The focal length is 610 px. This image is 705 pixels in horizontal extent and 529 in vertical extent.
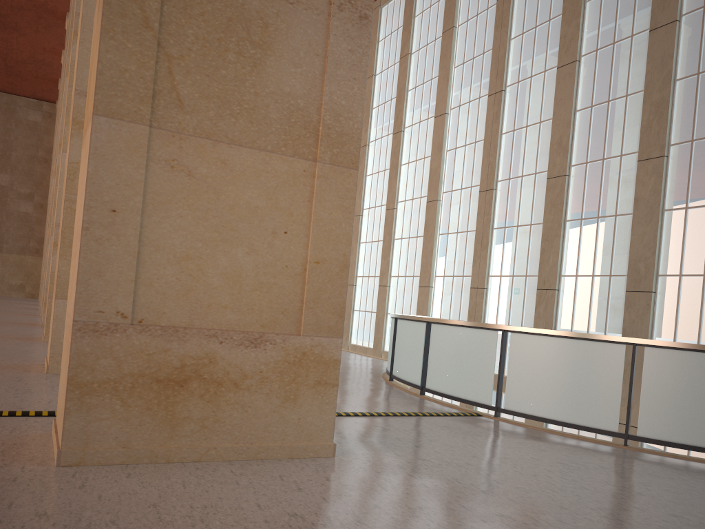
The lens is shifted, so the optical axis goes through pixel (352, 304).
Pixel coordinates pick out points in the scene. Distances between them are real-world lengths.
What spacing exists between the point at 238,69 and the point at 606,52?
14763 mm

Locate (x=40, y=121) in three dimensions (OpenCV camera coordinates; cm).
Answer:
(-2733, -1603, 5344)

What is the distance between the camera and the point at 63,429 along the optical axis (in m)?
6.07

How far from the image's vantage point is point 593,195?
17732mm

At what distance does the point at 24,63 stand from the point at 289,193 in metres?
46.9

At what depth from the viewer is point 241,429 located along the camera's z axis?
6.91m

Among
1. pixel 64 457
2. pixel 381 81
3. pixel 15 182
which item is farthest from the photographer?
pixel 15 182

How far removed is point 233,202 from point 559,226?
14113 millimetres

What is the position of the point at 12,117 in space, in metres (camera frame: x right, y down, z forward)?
(-29.24, -16.09, 52.43)

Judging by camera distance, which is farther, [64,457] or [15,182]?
[15,182]

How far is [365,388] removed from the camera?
1417 cm

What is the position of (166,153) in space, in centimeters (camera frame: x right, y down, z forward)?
(-197, -159, 645)

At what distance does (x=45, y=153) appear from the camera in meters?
53.7

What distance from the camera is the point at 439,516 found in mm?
5613

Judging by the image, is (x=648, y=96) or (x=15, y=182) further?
(x=15, y=182)

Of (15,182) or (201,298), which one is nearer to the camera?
(201,298)

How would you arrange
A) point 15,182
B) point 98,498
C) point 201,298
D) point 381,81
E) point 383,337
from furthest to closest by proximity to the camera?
point 15,182 → point 381,81 → point 383,337 → point 201,298 → point 98,498

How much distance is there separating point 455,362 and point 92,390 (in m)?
8.02

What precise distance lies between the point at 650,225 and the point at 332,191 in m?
11.7

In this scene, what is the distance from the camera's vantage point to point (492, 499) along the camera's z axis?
6306 millimetres

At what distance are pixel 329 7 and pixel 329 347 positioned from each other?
406cm

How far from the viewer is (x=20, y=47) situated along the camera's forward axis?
1628 inches

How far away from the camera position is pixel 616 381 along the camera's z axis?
10.00m
